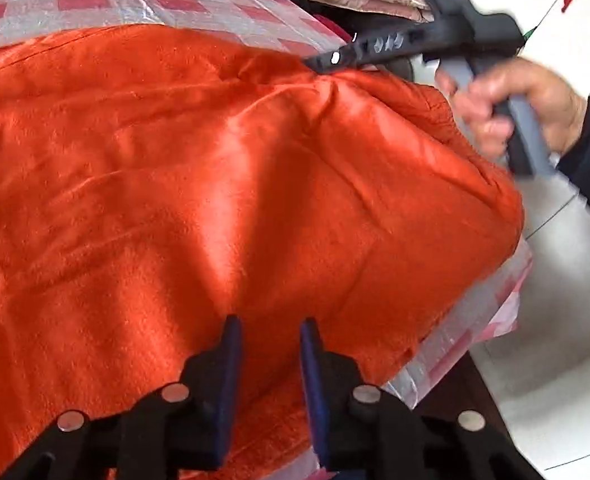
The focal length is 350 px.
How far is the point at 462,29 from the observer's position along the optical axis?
172 mm

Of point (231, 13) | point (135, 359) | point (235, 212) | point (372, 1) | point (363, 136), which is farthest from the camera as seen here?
point (372, 1)

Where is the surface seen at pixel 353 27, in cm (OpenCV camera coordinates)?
(19.2, -65.5, 91.6)

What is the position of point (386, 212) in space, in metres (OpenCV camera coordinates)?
(0.055, -0.017, 0.204)

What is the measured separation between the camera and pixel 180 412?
0.224ft

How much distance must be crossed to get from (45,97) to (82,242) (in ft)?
0.31

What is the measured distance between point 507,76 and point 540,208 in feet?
2.78

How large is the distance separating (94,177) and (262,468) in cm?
13.3

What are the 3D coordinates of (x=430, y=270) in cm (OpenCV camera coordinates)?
(7.8, 1.7, 18.9)

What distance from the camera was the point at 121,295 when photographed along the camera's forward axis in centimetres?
11.0

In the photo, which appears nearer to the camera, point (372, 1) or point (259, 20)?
point (259, 20)

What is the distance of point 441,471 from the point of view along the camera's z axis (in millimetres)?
63

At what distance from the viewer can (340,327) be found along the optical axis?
14.7 cm

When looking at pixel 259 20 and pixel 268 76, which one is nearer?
pixel 268 76

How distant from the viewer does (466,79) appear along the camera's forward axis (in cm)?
21.4

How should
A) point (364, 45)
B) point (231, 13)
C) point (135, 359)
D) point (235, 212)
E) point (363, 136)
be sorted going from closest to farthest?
point (135, 359), point (235, 212), point (364, 45), point (363, 136), point (231, 13)

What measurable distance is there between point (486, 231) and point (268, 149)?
7.27 inches

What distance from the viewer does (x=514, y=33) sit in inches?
6.41

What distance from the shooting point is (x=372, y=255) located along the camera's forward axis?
0.577 feet

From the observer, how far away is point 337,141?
0.22 meters

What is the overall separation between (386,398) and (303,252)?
0.09 meters

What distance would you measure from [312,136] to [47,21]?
25.6 centimetres

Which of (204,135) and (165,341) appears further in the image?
(204,135)
